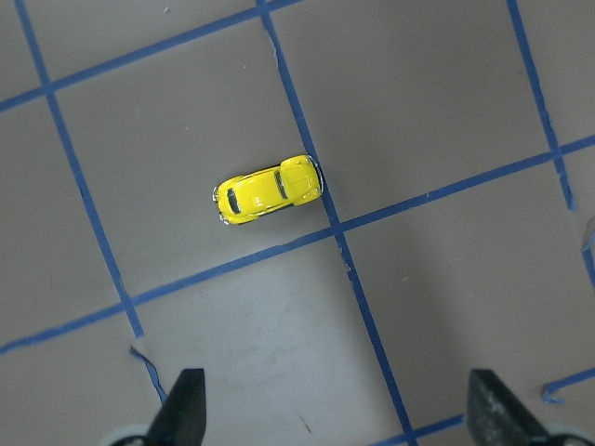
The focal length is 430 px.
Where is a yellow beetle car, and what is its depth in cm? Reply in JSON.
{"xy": [292, 183], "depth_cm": 38.7}
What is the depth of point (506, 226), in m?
0.403
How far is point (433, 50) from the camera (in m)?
0.391
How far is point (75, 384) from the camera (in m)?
0.424
